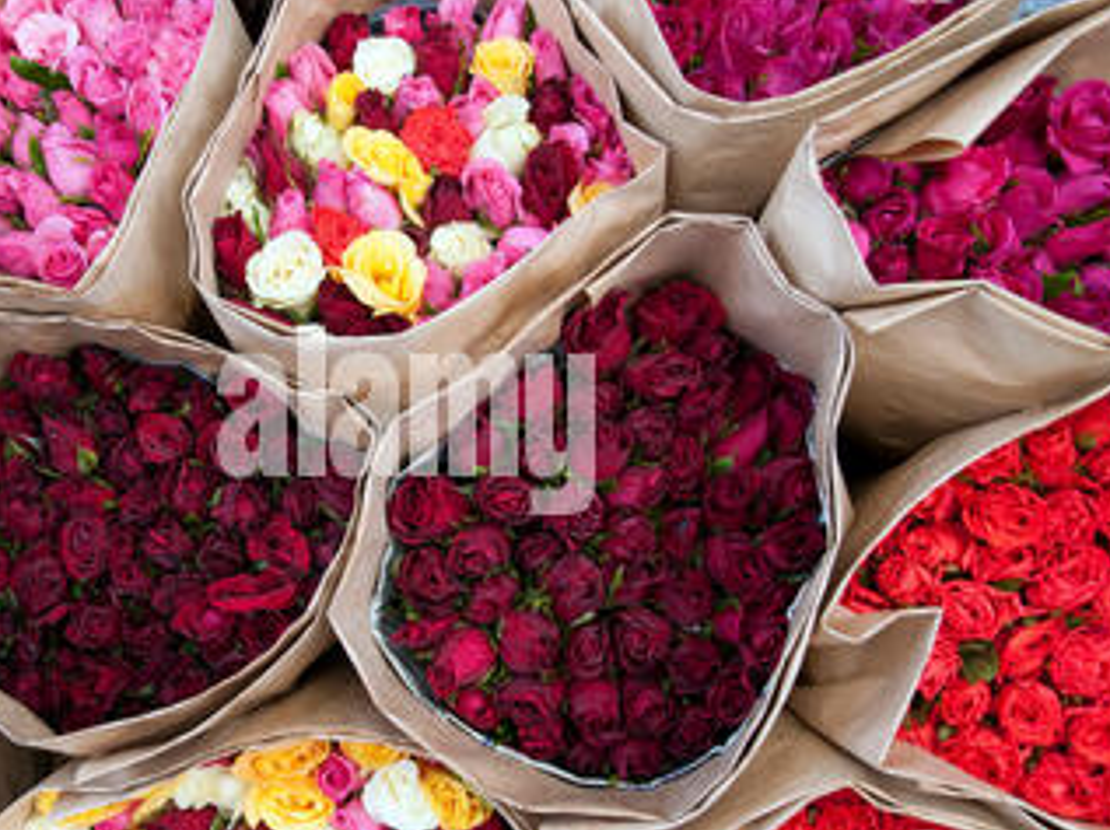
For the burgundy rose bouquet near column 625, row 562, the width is 27 centimetres.
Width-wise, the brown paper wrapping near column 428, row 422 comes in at 36 centimetres.
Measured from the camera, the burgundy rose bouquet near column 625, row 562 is 76 centimetres away.
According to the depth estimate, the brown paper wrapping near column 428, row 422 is 76 centimetres from the camera.
